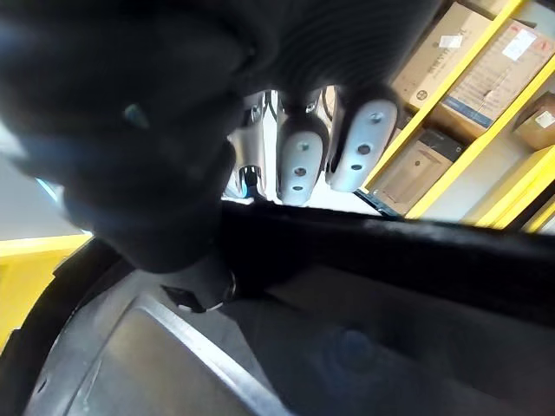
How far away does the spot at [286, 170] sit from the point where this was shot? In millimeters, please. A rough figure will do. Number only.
119
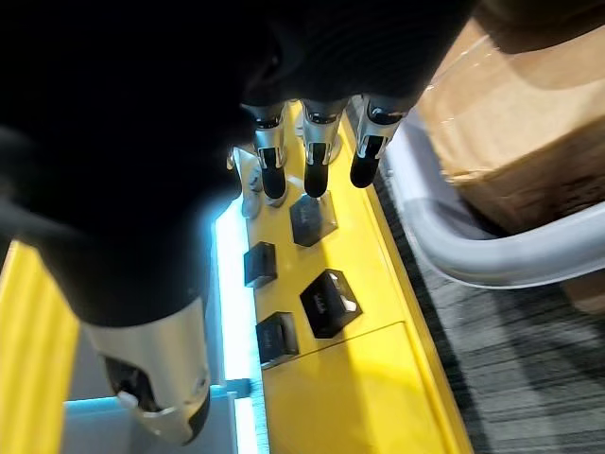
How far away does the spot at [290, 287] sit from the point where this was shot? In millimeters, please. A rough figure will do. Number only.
627
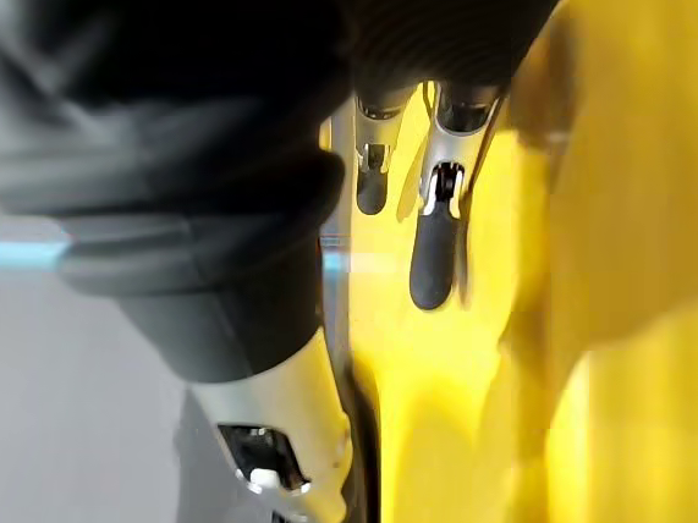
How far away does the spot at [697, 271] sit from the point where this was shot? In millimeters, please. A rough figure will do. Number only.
94
